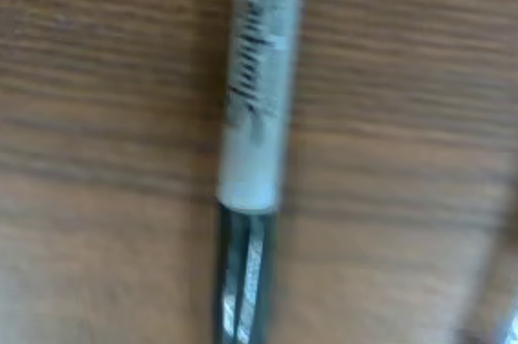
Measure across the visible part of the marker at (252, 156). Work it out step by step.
Real size: about 1.2 cm
Opposite edges: (224, 154), (283, 160)
Size in the image = sqrt((283 - 224)^2 + (160 - 154)^2) = 59 px
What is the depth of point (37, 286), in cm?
14.7
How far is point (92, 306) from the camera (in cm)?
14.8
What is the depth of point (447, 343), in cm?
14.6
